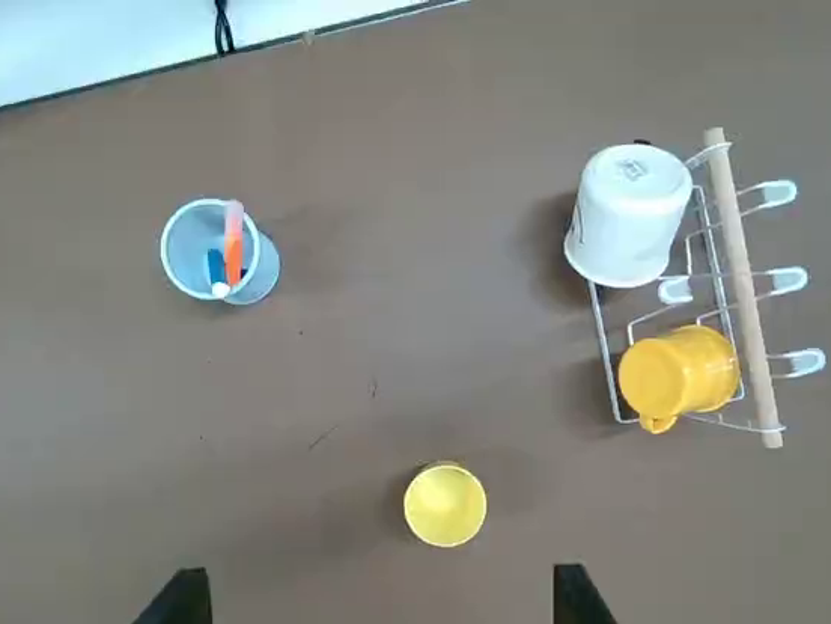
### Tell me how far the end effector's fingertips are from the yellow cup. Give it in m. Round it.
About 0.43 m

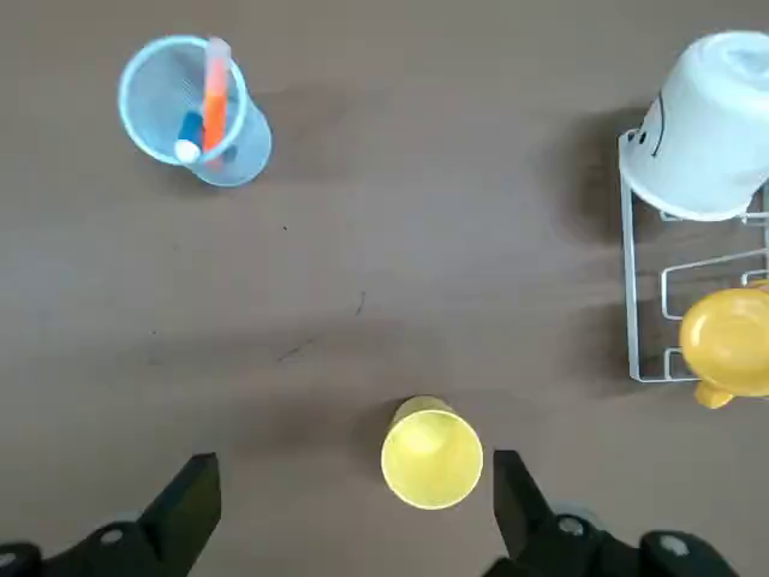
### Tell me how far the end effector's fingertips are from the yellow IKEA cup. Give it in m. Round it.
About 0.26 m

